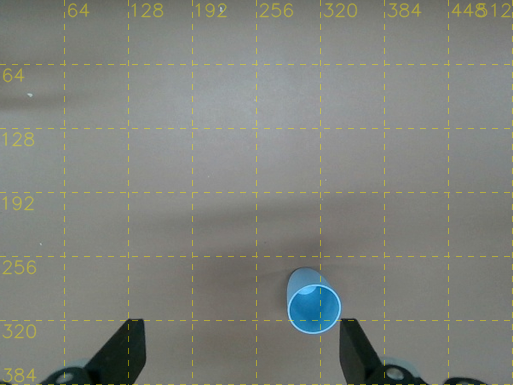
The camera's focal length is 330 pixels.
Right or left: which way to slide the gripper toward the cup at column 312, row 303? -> right
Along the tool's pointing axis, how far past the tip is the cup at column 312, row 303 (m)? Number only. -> 0.384
